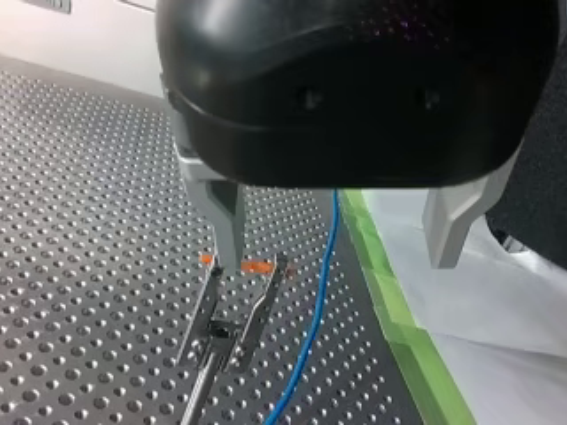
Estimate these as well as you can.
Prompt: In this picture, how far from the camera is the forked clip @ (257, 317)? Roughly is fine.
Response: 23 centimetres.

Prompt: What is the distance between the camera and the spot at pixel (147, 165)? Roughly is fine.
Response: 62 centimetres.

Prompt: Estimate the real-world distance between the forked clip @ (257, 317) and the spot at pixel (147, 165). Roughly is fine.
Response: 43 centimetres.

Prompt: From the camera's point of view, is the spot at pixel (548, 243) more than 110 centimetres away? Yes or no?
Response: No.

